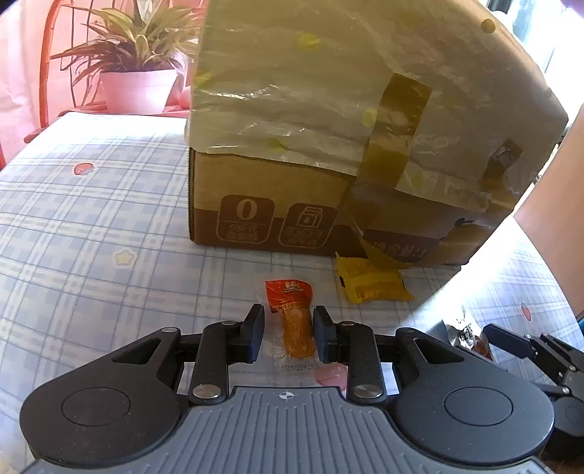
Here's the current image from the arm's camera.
Depth reading at the red-and-orange sausage snack, in millimeters? 155 mm
What distance is pixel column 378, row 28 from the camera at, in millimeters? 92 mm
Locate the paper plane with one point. no paper plane in view
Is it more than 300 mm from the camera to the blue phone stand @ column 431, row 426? not found
What's the depth to the yellow snack packet @ column 369, row 282, in millimeters? 209 mm
What's the camera's distance to the potted plant, in millimeters? 336 mm
Tell me how far into the scene the taped cardboard box @ column 277, row 204 sits, measured from the camera. (in millimeters) 174 mm
